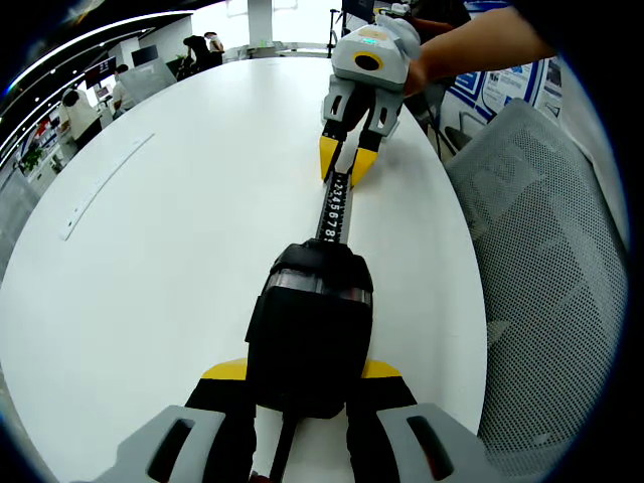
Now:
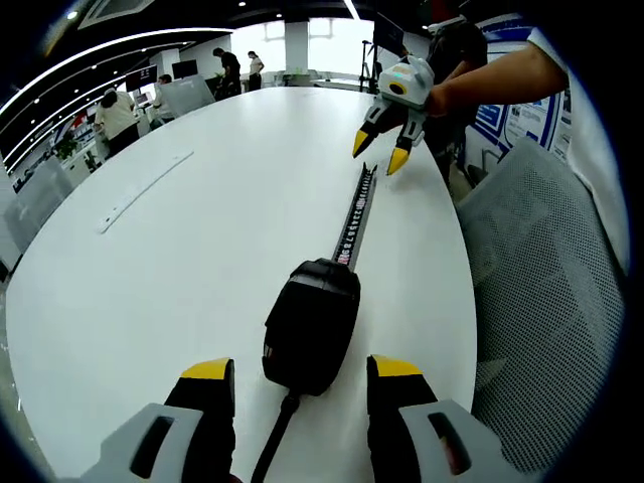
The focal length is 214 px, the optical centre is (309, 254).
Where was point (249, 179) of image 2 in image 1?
[213, 154]
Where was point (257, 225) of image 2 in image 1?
[226, 205]
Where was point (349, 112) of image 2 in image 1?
[319, 80]
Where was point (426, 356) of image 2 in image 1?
[434, 339]
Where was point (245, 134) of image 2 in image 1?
[208, 109]
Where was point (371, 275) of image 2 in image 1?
[365, 251]
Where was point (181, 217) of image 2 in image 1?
[142, 208]
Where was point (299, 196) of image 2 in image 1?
[271, 167]
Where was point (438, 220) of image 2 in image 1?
[427, 186]
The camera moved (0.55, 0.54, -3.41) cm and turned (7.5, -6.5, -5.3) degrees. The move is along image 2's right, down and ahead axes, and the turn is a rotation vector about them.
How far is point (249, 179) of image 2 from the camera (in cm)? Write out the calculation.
In image 1: (213, 154)
Lens distortion: too large to triangulate
Estimated depth: about 32.6 cm
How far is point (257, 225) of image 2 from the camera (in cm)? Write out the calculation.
In image 1: (226, 205)
Lens distortion: small
With the camera's turn undone = (226, 205) rotated by (-7.5, 6.5, 5.3) degrees = (258, 229)
Parallax in y = 229 - 225 = 4 px, too small to triangulate
Estimated depth: about 25.6 cm
